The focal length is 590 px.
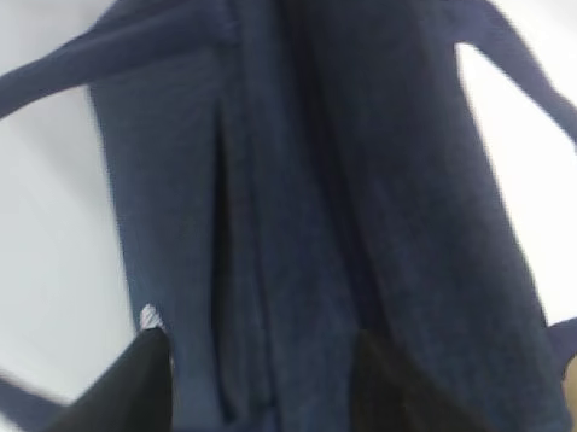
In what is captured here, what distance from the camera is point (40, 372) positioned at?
0.328 metres

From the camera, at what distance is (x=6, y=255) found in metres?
0.319

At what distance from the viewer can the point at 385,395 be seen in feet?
0.306

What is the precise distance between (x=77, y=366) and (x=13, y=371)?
0.034 metres

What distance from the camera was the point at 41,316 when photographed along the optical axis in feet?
1.073

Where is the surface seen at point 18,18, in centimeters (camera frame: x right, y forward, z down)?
(-14.3, 30.9, -10.5)

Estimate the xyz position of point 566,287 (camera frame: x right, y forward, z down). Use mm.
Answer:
(206, 460, 53)

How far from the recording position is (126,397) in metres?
0.088

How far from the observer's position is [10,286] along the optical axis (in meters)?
0.321

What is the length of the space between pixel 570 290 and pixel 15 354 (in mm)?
387

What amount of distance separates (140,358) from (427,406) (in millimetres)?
47

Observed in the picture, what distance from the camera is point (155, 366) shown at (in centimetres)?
9.9

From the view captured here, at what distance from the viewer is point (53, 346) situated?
1.081 feet

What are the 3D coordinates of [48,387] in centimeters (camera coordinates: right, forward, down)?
(-13.5, 33.0, 9.7)

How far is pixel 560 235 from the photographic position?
1.477 ft
